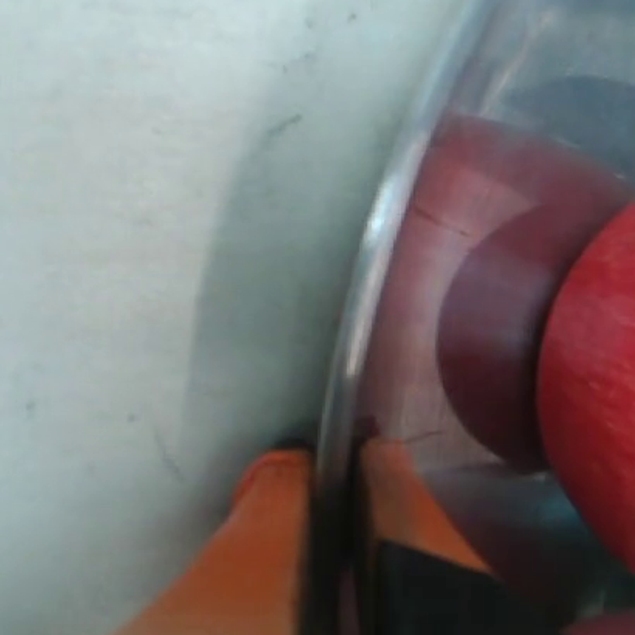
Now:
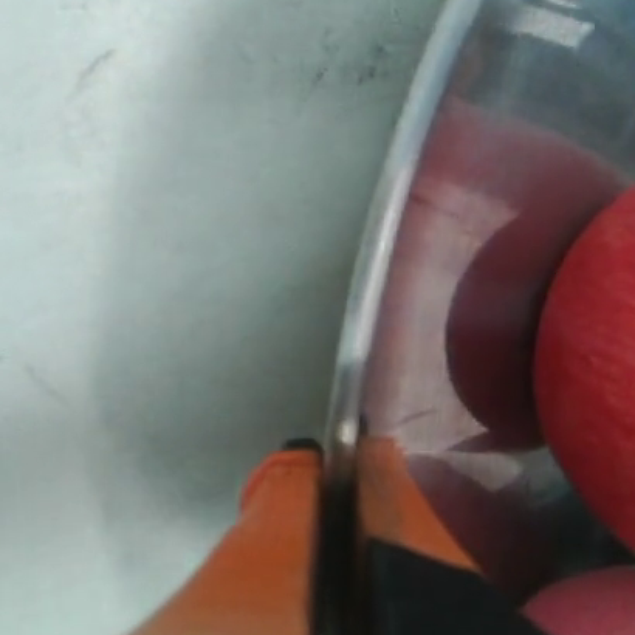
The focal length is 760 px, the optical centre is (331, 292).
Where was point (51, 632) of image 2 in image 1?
out of view
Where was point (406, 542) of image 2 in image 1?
on the gripper
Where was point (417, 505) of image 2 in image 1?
on the gripper
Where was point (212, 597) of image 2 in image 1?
on the gripper
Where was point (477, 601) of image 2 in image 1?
on the gripper
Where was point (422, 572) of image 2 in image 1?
on the gripper
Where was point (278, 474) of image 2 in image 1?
on the gripper
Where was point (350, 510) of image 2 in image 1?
on the gripper
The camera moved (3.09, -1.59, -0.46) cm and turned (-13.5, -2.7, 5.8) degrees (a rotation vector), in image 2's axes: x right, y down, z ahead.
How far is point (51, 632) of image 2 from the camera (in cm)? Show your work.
Same point in image 1: out of view, so can't triangulate
Depth by eye: about 13.5 cm
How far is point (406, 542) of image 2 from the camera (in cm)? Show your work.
Same point in image 1: it moves with the camera, so can't triangulate
Depth by eye: about 8.6 cm
